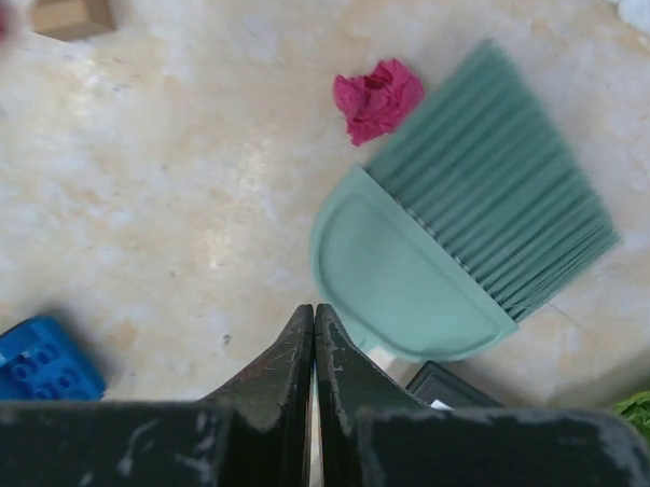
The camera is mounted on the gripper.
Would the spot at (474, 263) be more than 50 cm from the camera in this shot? No.
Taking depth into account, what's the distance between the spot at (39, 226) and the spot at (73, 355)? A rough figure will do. 7 cm.
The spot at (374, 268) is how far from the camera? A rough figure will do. 22 cm.
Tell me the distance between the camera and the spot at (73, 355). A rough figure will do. 24 cm.
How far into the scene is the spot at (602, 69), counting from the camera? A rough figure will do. 20 cm.
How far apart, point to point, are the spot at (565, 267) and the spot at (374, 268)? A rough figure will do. 9 cm.
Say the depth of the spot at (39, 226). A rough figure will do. 24 cm.
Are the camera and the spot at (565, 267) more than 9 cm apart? Yes.
